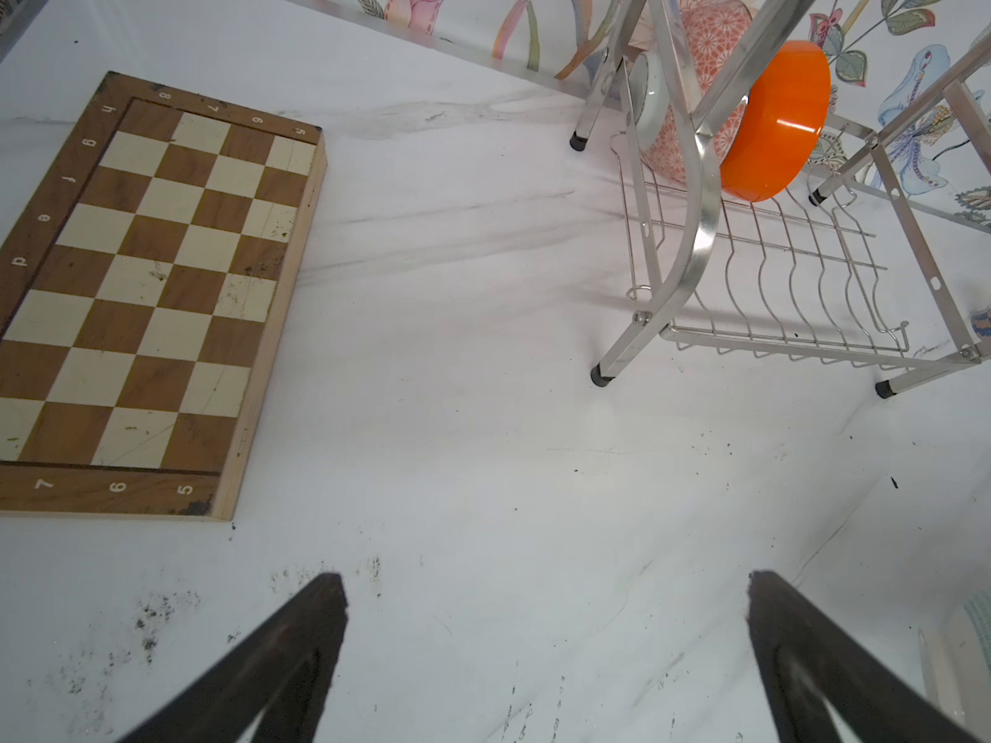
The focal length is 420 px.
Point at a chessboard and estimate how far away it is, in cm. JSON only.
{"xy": [122, 318], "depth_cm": 21.1}
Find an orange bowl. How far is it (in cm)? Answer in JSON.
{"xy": [779, 132], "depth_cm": 29.9}
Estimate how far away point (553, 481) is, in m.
0.278
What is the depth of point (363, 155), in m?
0.325
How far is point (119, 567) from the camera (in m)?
0.198
